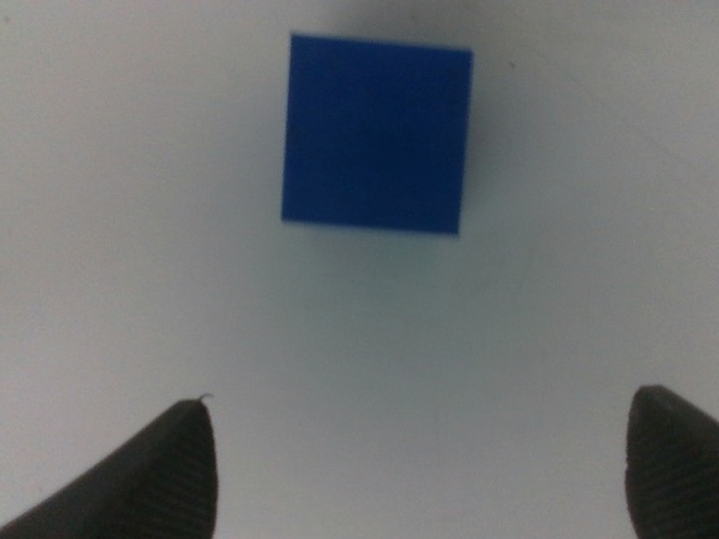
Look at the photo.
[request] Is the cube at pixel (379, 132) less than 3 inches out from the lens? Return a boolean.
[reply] False
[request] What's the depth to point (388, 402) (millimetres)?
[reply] 244 millimetres
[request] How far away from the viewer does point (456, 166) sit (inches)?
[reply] 7.0 inches
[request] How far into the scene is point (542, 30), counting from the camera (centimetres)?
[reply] 22.7 centimetres
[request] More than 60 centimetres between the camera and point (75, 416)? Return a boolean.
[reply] False
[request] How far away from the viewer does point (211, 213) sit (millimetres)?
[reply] 239 millimetres
